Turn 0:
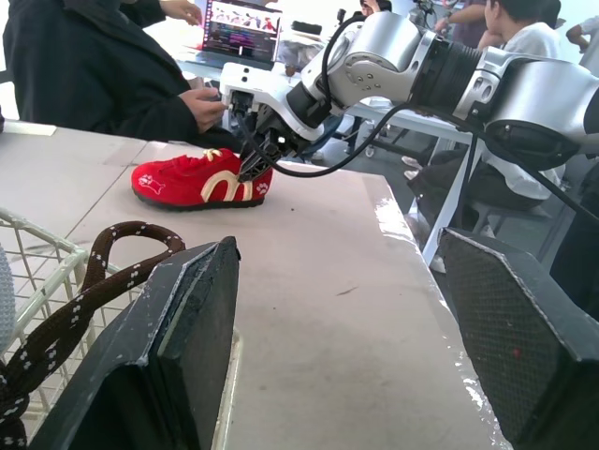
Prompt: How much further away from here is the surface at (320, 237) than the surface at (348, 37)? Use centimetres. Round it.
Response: 12

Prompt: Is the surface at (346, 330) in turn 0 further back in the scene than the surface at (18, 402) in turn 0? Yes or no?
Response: yes

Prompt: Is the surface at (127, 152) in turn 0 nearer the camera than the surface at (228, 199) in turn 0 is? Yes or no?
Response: no

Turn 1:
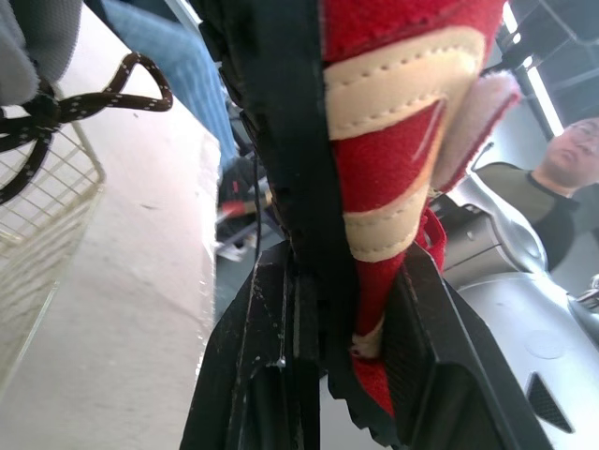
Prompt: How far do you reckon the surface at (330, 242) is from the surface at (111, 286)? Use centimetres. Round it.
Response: 30

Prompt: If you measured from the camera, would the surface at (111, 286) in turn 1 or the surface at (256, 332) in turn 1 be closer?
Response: surface at (256, 332) in turn 1

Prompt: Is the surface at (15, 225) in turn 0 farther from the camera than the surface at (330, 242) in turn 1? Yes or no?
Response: yes

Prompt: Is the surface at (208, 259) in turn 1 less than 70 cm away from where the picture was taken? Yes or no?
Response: yes

